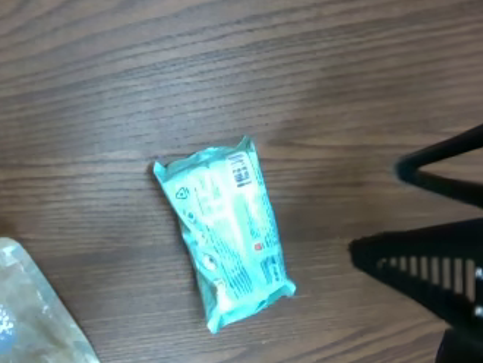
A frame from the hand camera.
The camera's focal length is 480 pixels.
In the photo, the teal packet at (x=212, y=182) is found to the right of the gripper.
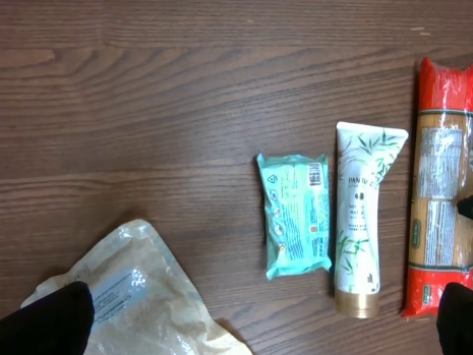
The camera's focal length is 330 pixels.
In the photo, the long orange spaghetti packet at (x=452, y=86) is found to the right of the gripper.
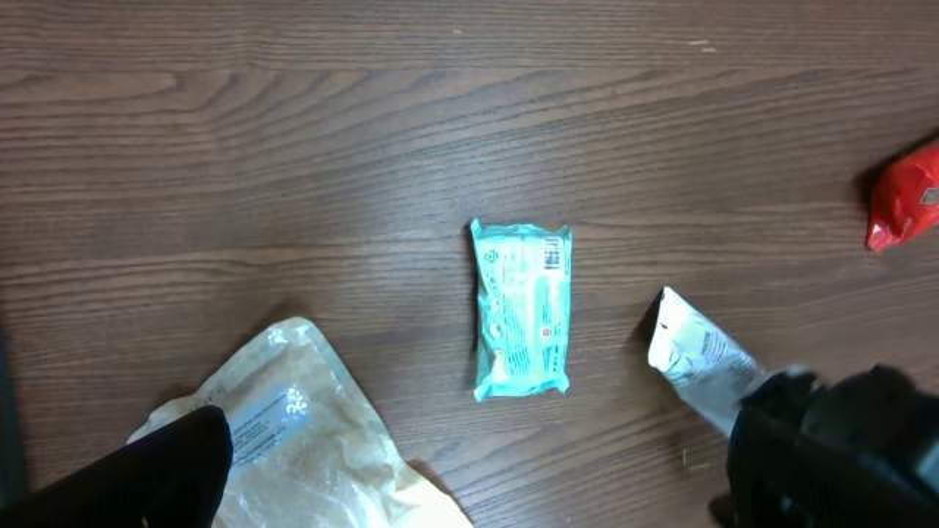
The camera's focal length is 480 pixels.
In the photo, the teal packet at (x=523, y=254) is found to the right of the gripper.
